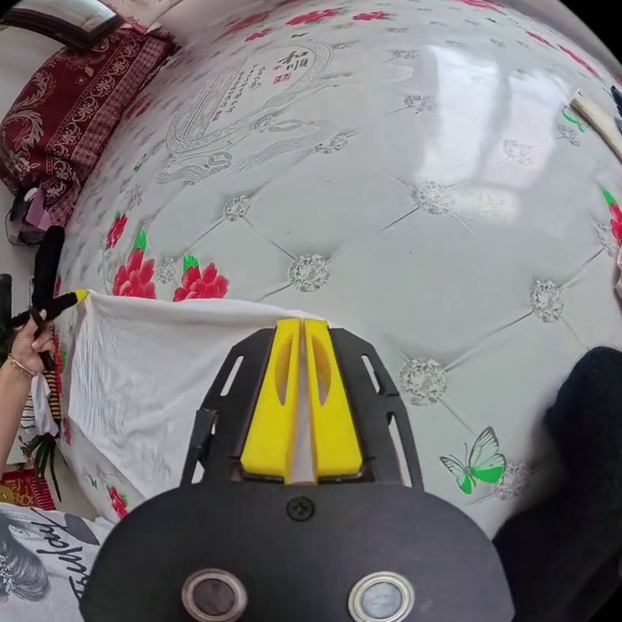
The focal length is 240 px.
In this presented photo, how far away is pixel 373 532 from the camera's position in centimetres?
3.6

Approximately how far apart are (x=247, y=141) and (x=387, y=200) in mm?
219

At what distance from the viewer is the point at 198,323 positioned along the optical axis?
23.5 cm

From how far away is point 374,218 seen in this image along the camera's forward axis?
19.7cm

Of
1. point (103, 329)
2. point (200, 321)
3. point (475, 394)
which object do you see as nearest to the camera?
point (475, 394)

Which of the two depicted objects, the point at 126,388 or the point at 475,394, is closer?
the point at 475,394

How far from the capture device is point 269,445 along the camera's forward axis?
60mm

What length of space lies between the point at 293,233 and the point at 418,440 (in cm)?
20.9

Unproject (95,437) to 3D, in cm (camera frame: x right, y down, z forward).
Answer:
(-42.7, 24.9, 30.1)

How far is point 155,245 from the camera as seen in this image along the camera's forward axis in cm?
30.2

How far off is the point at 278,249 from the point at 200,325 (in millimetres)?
115

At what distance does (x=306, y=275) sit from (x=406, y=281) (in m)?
0.085

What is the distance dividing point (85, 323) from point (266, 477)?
0.556 metres

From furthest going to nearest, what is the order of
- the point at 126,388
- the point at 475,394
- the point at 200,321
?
the point at 126,388, the point at 200,321, the point at 475,394

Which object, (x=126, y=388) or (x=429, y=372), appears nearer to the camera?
(x=429, y=372)

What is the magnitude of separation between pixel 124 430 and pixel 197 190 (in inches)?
15.25

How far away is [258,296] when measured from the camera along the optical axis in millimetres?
222

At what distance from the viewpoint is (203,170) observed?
29.6 cm

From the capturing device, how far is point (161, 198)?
32.3 centimetres

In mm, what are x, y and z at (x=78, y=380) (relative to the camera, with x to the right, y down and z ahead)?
(-537, 153, 360)

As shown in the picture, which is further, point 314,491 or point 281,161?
point 281,161

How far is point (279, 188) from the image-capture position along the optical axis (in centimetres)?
23.8

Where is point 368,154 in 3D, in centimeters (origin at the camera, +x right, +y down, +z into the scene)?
(6.1, -15.8, 20.9)
